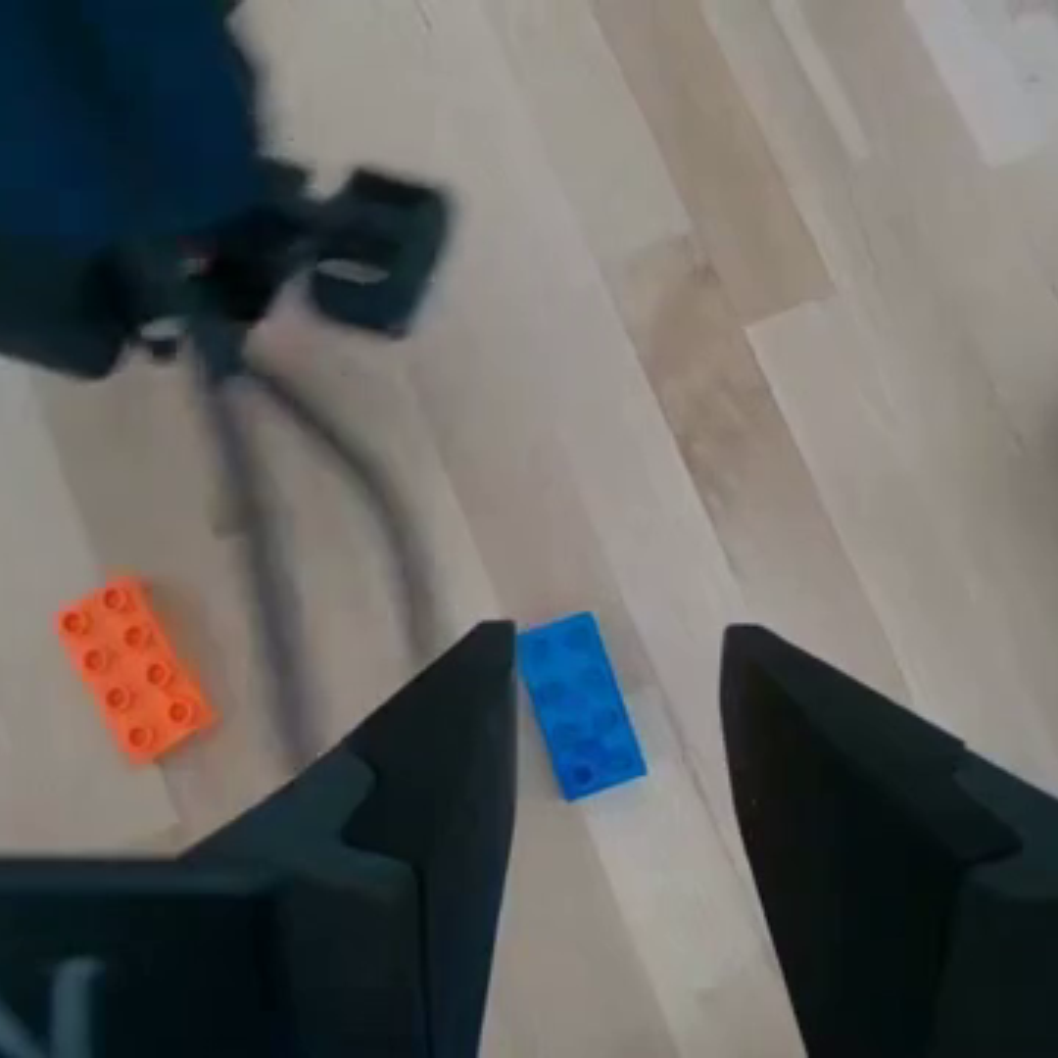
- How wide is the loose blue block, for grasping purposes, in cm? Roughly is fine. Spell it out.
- three centimetres
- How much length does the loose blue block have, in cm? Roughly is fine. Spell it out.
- seven centimetres
